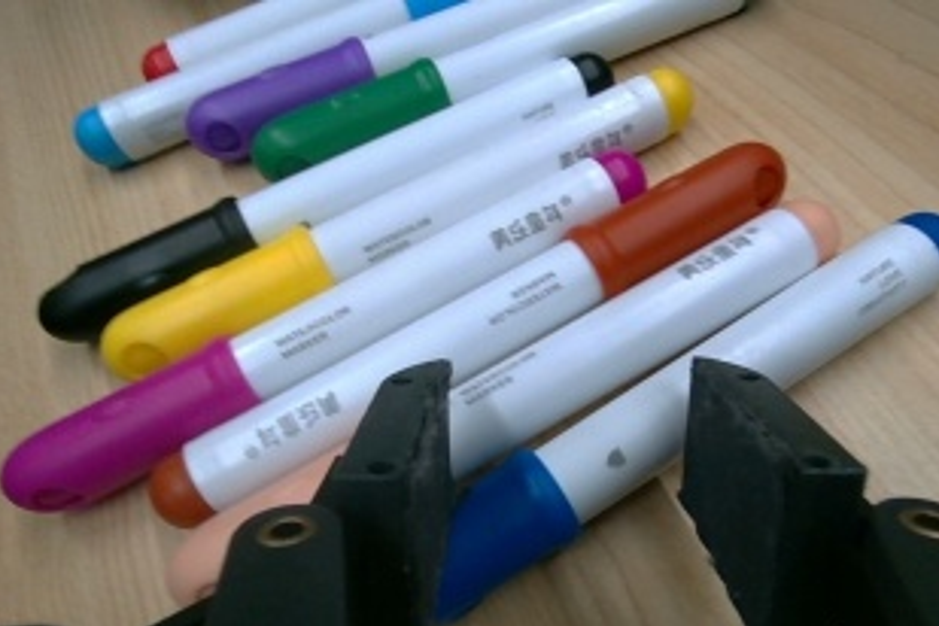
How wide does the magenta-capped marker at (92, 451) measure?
0.016 m.
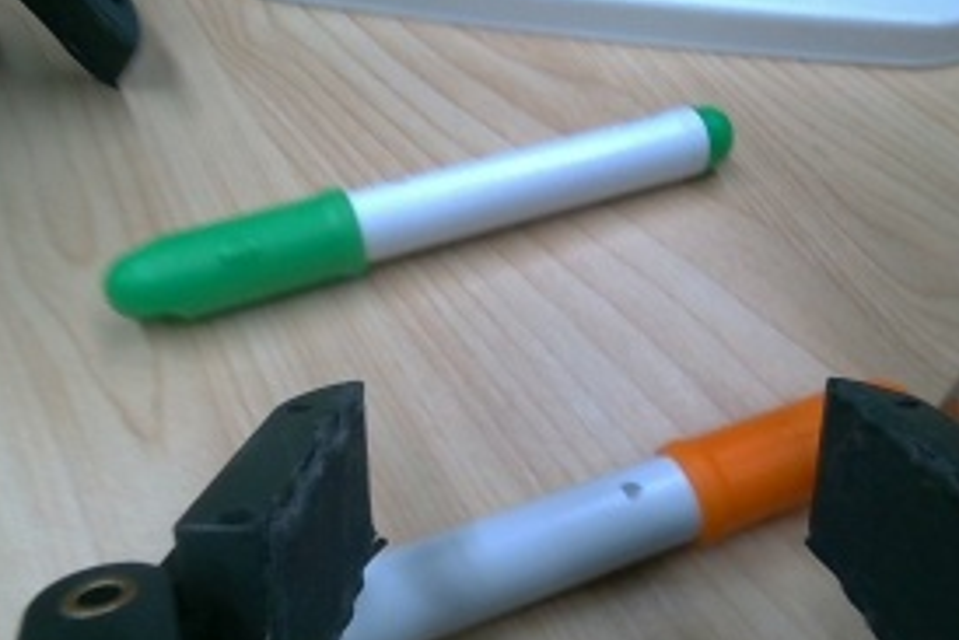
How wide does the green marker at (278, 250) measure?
0.014 m.
